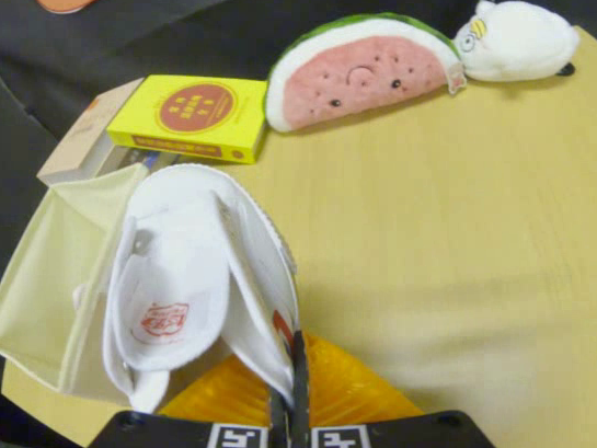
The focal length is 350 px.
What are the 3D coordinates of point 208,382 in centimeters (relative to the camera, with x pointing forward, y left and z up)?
(10.5, 3.0, -6.3)

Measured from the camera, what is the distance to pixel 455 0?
552 millimetres

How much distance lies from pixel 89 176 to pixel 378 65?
0.512 meters

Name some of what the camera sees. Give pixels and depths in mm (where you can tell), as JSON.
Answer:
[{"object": "brown carton", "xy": [89, 131], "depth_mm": 578}, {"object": "ribbed orange sole", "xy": [346, 394], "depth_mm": 99}, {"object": "round wooden table", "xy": [521, 236], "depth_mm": 319}, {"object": "yellow carton", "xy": [191, 117], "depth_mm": 532}, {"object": "cream storage box", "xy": [45, 290], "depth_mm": 365}, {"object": "white shoe", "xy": [187, 279]}]

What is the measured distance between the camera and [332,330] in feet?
1.094

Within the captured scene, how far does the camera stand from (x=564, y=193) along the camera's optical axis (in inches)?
12.70

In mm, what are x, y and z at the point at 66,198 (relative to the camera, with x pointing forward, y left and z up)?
(395, 308, 26)

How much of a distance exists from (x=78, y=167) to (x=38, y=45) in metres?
0.571

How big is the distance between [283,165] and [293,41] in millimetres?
402

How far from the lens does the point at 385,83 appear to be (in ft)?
1.450

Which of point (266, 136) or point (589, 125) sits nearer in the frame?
point (589, 125)

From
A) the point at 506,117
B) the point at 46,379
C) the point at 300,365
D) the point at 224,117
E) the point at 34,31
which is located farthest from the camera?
the point at 34,31

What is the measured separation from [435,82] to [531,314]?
15.11 inches

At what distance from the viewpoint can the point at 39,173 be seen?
56.2 cm

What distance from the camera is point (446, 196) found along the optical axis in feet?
1.265

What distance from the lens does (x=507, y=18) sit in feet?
1.157

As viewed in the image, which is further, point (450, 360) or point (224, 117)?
point (224, 117)

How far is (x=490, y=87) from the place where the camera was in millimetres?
453
